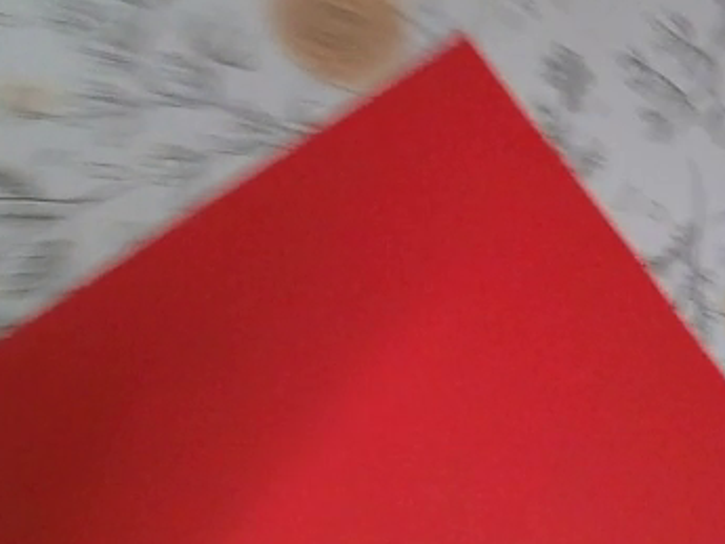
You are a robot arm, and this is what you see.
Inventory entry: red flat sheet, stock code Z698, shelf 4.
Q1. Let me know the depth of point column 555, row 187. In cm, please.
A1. 25.7

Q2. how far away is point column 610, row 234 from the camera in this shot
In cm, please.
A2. 25.9

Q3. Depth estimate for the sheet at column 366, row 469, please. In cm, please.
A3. 21.2

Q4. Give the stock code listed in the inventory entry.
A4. Z698

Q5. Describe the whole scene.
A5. A flat red sheet or panel with a pointed corner fills most of the view. Behind it is a pale surface with blurry grey leaf-like and branch-like patterns and a round tan shape near the top.

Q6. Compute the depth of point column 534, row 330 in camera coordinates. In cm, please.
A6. 24.0

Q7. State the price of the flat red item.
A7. Can't tell from the photo.

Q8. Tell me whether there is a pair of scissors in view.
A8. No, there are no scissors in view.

